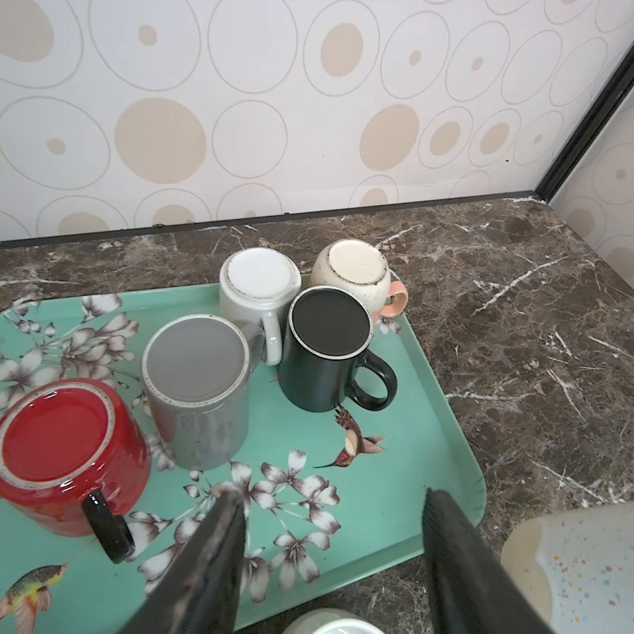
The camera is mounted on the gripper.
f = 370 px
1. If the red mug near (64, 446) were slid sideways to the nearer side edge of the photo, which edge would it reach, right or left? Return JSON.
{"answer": "left"}
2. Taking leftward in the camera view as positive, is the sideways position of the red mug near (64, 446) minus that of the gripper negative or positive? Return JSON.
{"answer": "positive"}
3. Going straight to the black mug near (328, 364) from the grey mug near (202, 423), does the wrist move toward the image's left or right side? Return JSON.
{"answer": "right"}
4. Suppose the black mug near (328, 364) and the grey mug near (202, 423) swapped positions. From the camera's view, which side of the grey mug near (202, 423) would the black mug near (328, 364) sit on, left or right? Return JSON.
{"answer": "left"}
